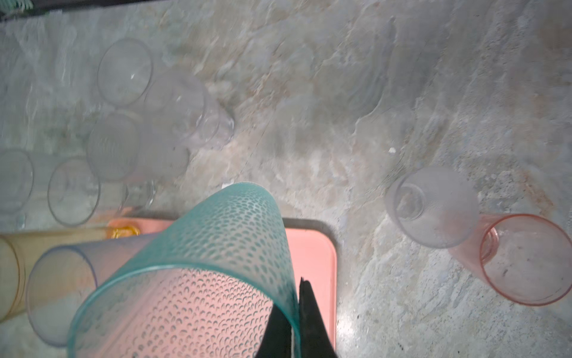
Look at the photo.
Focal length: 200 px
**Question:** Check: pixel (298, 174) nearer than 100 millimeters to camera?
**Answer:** no

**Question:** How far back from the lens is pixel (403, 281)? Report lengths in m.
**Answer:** around 0.264 meters

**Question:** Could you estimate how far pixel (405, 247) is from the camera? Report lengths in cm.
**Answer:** around 26.7 centimeters

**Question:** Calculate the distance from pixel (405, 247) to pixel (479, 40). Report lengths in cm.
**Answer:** around 27.9 centimeters

